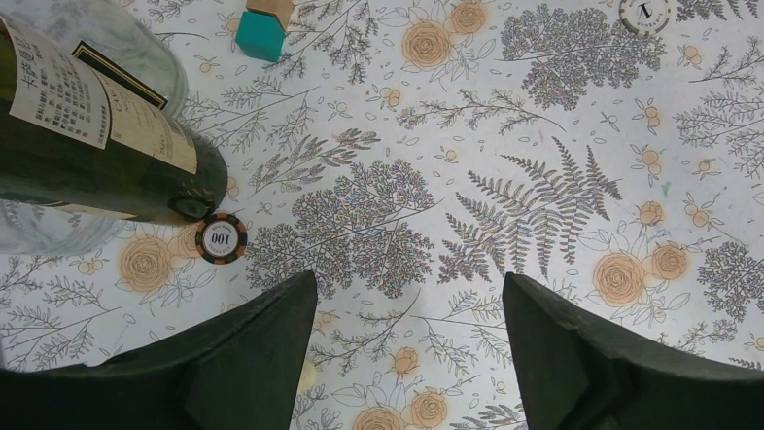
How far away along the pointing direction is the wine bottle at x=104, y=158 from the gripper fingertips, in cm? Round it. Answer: 7 cm
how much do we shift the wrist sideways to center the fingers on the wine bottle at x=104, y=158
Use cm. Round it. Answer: Left by 15 cm
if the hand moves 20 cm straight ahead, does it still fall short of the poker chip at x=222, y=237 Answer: No
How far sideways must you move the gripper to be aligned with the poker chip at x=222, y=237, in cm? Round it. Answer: Left by 15 cm
